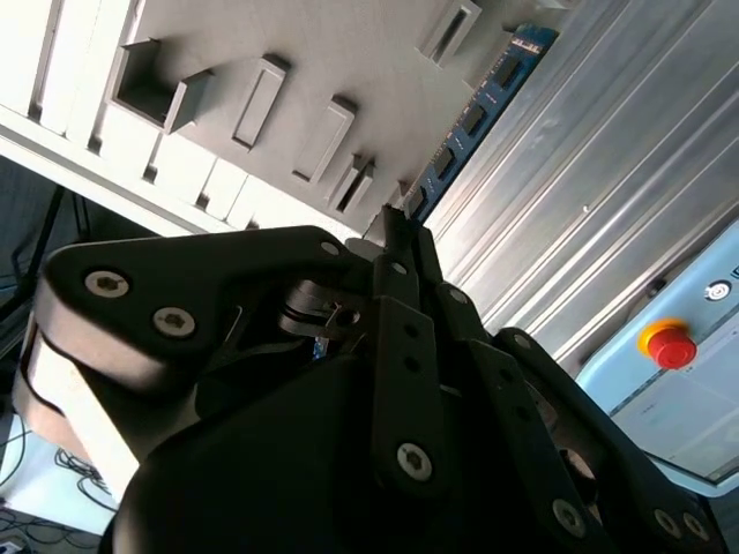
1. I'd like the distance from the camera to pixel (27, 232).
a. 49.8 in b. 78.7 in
a. 49.8 in
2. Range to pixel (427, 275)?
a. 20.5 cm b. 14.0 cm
b. 14.0 cm
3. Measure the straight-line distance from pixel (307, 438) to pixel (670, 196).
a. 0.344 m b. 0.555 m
a. 0.344 m
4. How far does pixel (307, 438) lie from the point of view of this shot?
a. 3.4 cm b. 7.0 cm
b. 7.0 cm
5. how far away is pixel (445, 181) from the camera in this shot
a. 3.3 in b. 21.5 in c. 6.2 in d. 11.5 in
c. 6.2 in
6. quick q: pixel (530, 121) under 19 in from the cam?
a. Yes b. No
a. Yes
